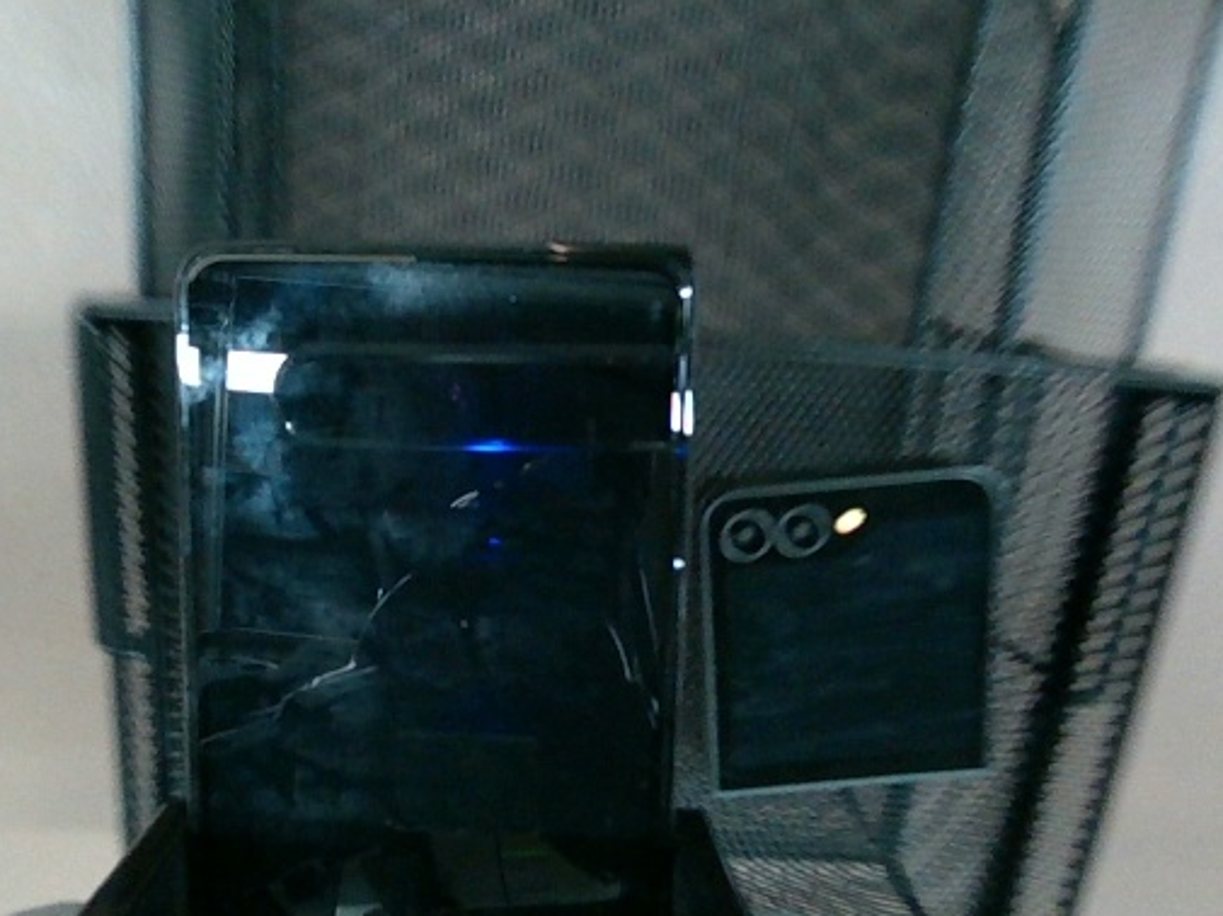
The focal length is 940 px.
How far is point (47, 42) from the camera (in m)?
0.317
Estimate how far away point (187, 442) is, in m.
0.131
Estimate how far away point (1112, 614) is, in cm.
23.6
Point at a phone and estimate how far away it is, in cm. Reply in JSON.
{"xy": [846, 585], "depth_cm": 22.7}
